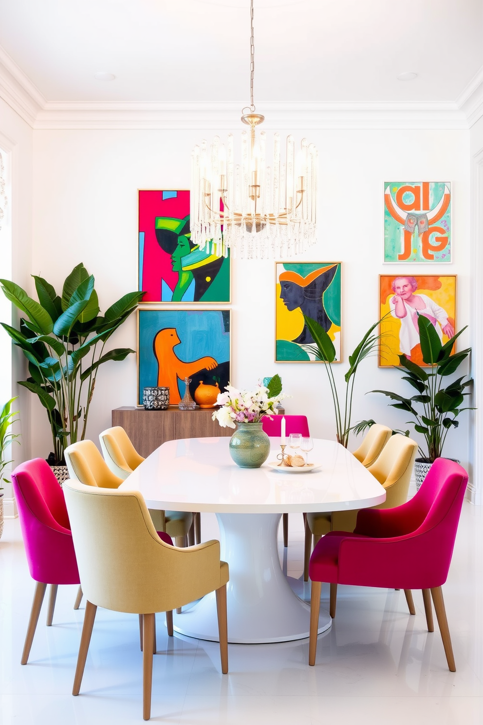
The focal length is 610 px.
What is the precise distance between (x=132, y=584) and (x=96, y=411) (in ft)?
11.5

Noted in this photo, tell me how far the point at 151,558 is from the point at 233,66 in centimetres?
384

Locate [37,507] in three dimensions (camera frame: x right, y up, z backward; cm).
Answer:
(-81, -58, -242)

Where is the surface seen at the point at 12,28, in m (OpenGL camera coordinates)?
(-1.53, 2.23, -4.05)

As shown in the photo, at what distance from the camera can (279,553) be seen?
3877 mm

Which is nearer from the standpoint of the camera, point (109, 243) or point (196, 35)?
point (196, 35)

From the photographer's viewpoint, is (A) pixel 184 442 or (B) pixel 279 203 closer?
(B) pixel 279 203

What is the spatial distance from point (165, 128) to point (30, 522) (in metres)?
4.05

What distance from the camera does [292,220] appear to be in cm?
320

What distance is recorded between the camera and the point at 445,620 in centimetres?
240

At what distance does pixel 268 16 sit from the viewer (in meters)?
3.89

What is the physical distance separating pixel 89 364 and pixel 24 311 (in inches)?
32.6

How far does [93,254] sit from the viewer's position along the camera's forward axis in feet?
17.9

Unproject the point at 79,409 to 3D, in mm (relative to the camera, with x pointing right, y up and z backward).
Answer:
(-1376, -394, -5133)

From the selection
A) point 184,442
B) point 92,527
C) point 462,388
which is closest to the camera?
point 92,527

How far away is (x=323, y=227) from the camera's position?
17.8 ft

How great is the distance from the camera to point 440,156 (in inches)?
213

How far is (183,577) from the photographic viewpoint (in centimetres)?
214

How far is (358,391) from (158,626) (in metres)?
3.13

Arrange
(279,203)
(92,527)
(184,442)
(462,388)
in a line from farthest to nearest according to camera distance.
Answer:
(462,388), (184,442), (279,203), (92,527)

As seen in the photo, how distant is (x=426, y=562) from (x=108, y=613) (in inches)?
63.6

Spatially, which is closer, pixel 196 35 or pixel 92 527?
pixel 92 527

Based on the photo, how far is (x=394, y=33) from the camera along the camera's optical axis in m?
4.10
